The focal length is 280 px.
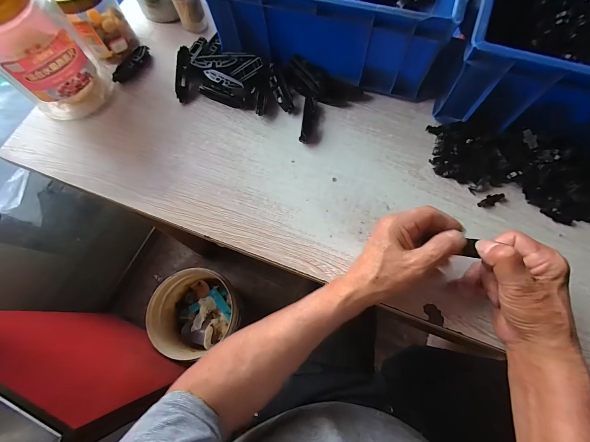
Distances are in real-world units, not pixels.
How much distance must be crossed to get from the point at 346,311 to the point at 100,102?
0.488 metres

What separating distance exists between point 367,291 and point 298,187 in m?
0.180

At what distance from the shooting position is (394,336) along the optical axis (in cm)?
102.3

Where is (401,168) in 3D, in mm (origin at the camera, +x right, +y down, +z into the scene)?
(150, -75, 401)

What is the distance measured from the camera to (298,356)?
1.034 ft

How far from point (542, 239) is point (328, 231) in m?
0.269

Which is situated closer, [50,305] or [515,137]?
[515,137]

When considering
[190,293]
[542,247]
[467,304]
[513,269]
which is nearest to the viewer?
[513,269]

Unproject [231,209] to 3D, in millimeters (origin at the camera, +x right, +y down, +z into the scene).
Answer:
(-87, -16, 388)

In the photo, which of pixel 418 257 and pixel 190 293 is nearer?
pixel 418 257

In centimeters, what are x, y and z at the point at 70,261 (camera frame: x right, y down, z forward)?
(-83.0, 15.0, 104.8)

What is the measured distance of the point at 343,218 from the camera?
1.245ft

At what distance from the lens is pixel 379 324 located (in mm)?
1025

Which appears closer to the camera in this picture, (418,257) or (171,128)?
(418,257)

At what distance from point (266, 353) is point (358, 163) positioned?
27.5cm

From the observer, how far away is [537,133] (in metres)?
0.362

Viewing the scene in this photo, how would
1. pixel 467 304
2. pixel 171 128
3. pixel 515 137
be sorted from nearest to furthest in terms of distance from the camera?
pixel 467 304 < pixel 515 137 < pixel 171 128

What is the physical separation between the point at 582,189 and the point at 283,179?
379 millimetres

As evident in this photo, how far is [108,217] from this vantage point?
1.165 m

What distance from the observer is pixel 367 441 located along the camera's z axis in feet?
1.032

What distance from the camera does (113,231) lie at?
121.0 cm

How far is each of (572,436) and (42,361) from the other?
2.851 ft

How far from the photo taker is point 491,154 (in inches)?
14.59
